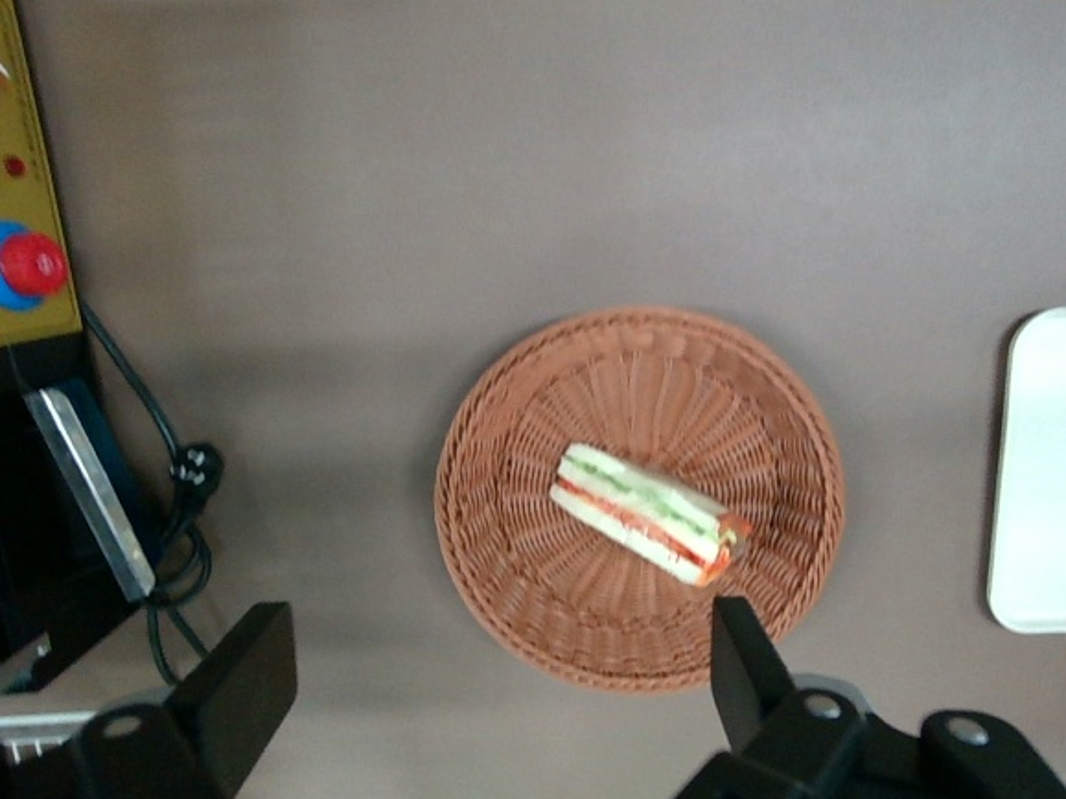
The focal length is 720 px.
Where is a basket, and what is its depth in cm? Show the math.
Pixel: (534, 400)
Opposite edges: (457, 588), (818, 408)
Apparent span = sqrt((818 - 457)^2 + (588 - 408)^2) = 403 px
Actual span: about 29.1 cm
Depth = focal length * actual span / apparent span = 720 * 29.1 / 403 = 52.0 cm
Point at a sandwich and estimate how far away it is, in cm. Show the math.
Pixel: (650, 514)
Opposite edges: (626, 547), (667, 479)
Apparent span = sqrt((667 - 626)^2 + (547 - 479)^2) = 79 px
Actual span: about 5.3 cm
Depth = focal length * actual span / apparent span = 720 * 5.3 / 79 = 48.3 cm
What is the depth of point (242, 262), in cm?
53.7
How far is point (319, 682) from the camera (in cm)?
60.7
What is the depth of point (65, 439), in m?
0.472
